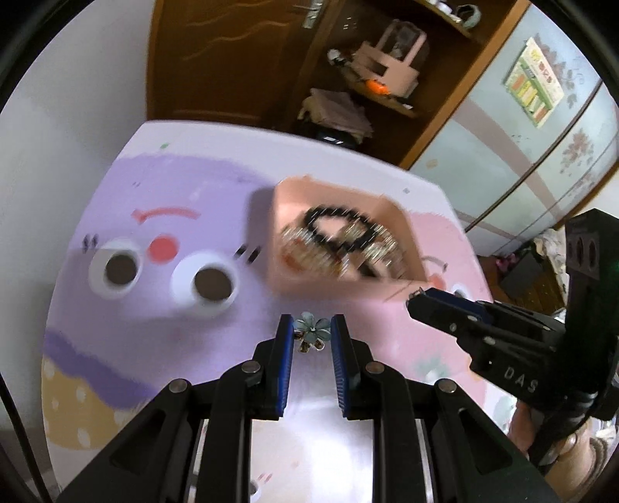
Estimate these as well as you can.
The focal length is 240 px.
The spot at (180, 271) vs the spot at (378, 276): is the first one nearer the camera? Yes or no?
yes
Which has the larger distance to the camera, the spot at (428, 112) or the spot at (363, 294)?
the spot at (428, 112)
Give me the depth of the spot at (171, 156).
approximately 27.0 cm
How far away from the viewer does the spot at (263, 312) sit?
approximately 21.5 cm
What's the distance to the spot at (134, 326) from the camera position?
approximately 16.3 cm
